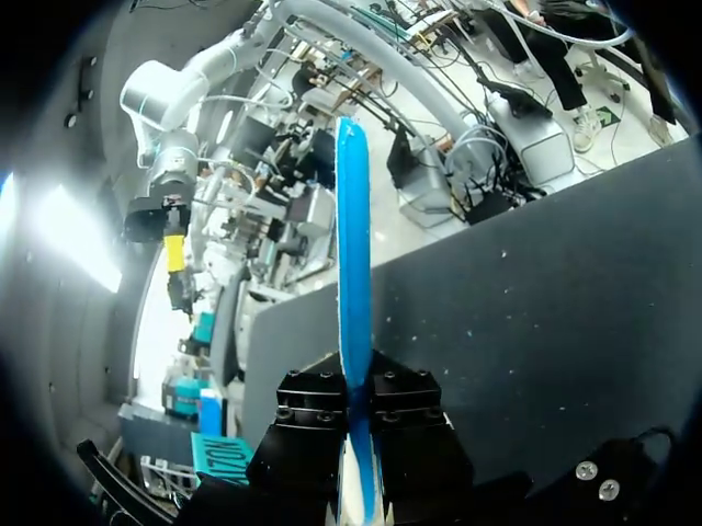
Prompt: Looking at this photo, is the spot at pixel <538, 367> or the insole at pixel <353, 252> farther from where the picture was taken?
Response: the spot at pixel <538, 367>

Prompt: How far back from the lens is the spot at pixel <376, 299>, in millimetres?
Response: 253 millimetres

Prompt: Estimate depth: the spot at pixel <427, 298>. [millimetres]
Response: 201 millimetres

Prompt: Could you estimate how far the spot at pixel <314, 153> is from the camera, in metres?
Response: 1.836 metres

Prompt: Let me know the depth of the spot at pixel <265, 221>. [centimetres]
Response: 390.6 centimetres

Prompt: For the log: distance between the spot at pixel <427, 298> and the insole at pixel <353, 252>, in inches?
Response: 5.6 inches

